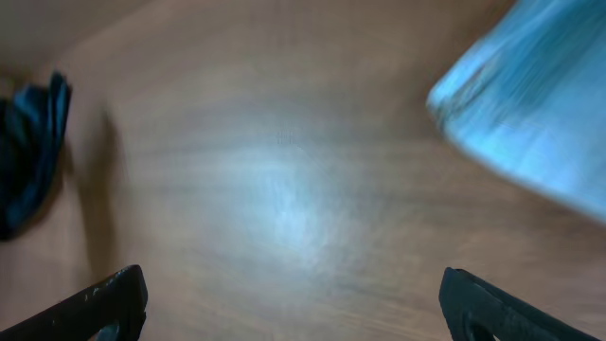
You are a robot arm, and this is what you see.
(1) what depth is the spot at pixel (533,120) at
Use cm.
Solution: 15.5 centimeters.
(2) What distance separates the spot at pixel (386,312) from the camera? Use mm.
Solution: Roughly 186 millimeters from the viewpoint.
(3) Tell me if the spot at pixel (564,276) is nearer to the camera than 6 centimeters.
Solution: no
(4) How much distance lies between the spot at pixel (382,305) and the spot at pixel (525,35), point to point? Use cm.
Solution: Around 16.7 centimeters.
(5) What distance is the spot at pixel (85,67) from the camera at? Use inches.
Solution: 20.9 inches.
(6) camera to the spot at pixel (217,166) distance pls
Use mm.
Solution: That's 295 millimeters.
